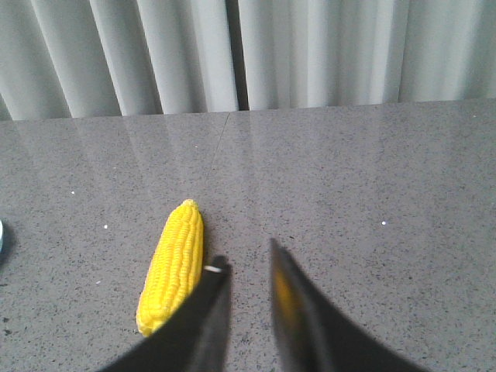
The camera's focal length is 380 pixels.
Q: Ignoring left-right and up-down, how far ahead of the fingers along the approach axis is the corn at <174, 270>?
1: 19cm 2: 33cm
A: 1
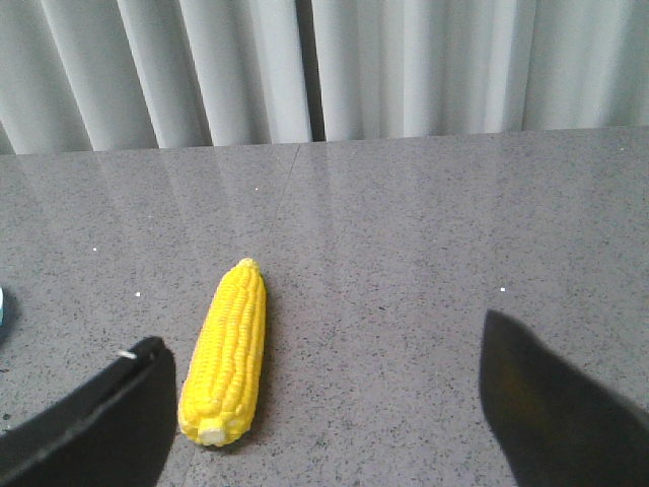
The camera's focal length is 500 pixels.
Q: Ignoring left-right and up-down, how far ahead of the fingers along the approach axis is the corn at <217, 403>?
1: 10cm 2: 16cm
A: 2
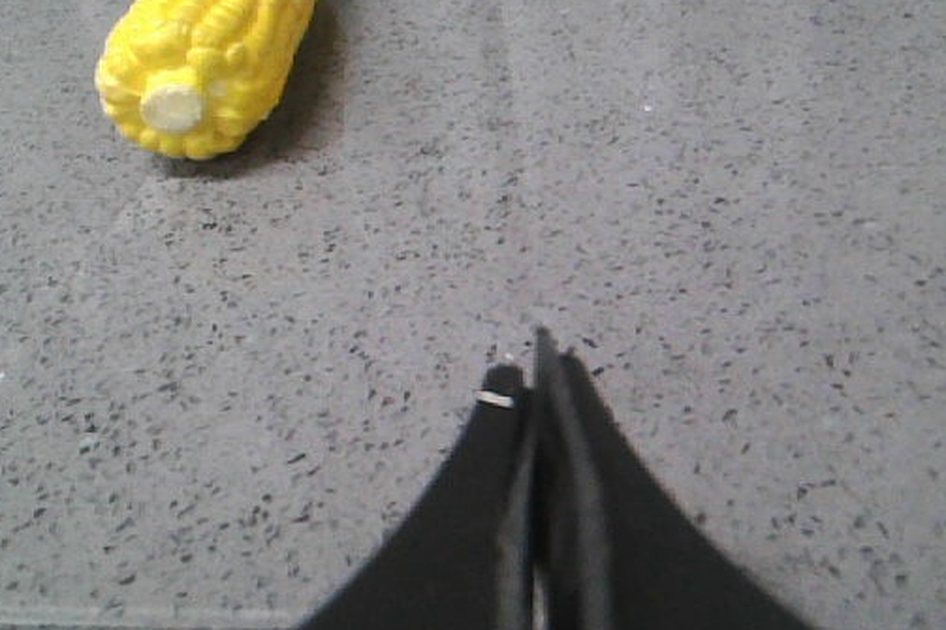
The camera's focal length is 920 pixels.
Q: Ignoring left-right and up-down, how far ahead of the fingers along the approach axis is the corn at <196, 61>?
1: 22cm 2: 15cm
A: 2
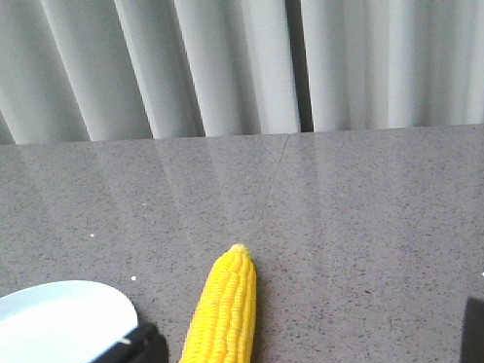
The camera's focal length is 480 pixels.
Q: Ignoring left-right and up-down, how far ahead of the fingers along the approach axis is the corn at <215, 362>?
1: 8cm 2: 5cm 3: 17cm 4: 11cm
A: 3
